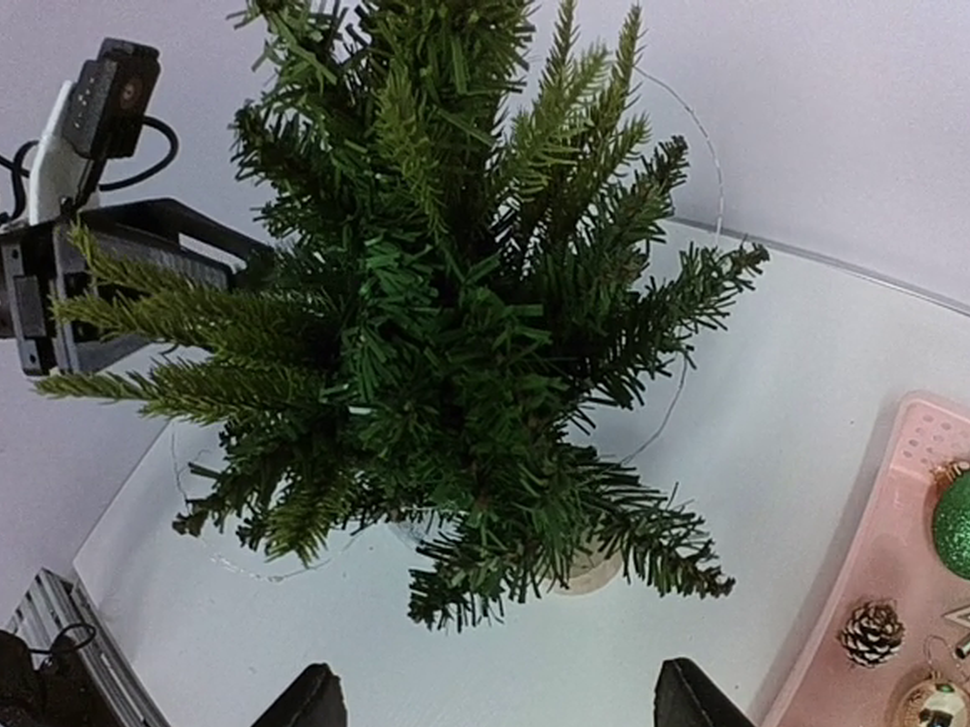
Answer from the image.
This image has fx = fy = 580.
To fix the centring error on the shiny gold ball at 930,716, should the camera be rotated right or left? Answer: right
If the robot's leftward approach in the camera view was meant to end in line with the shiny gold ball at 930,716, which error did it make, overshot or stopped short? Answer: overshot
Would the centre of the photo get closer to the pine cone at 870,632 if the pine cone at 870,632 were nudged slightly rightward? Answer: no
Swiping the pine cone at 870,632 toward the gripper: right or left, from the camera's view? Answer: left
